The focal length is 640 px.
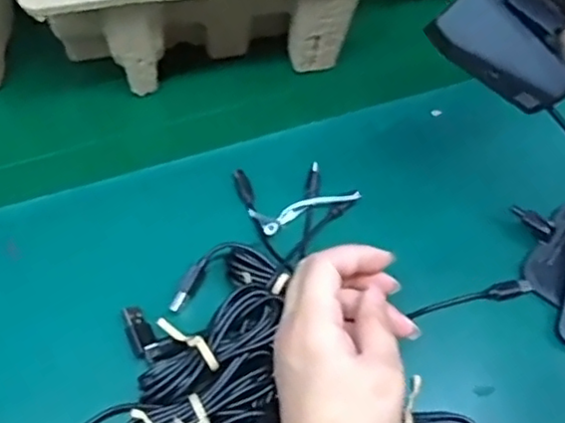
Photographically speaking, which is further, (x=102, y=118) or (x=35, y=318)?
(x=102, y=118)

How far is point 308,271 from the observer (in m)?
0.32

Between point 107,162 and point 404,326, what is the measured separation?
0.981 feet

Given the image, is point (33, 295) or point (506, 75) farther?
point (33, 295)

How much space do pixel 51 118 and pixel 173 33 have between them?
0.410 ft

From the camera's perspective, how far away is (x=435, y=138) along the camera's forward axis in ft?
1.58

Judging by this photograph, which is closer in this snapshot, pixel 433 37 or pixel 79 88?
pixel 433 37

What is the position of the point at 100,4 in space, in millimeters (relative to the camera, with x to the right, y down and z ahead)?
(-110, -125, 378)

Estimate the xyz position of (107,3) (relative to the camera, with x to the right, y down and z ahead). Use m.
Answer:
(-0.106, -0.126, 0.380)

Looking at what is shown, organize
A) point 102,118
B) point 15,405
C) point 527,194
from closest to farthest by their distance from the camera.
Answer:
point 15,405, point 527,194, point 102,118

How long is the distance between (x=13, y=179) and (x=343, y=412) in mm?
366

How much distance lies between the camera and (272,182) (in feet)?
1.53

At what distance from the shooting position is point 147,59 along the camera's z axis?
1.444ft

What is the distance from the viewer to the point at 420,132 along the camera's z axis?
0.48 metres

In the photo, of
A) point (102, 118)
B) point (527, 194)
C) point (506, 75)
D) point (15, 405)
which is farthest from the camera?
point (102, 118)

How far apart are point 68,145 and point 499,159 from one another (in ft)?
1.11

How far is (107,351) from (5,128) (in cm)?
21.1

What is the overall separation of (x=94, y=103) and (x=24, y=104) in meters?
0.06

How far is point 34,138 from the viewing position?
0.52 metres

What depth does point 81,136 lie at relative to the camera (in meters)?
0.52

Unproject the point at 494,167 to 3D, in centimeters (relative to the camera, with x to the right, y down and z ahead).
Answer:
(15.2, -3.2, 47.6)

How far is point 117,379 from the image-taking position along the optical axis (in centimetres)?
41.7

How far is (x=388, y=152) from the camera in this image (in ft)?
1.59
